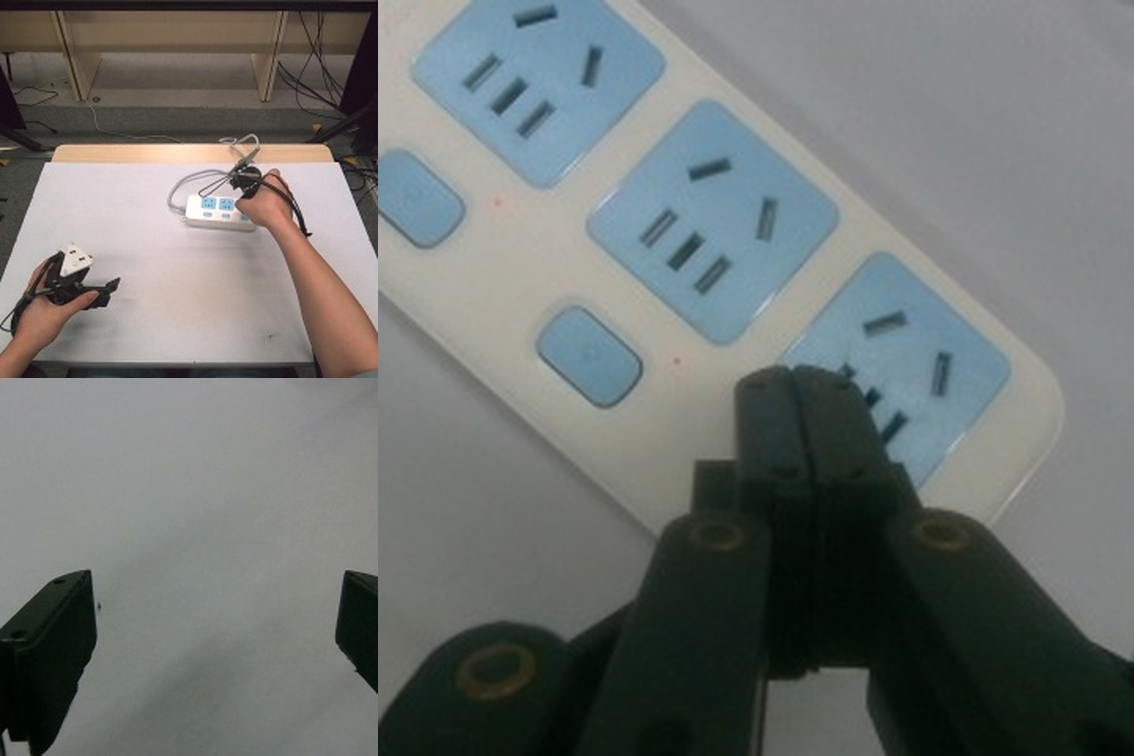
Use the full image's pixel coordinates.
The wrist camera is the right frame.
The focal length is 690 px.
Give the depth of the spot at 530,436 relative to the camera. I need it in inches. about 5.7 in
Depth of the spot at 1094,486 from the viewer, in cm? about 15.9 cm
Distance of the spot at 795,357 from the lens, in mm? about 122 mm
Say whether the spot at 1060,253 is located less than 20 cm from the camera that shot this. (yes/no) yes
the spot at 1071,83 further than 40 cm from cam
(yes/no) no
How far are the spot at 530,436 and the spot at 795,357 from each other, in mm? about 61 mm
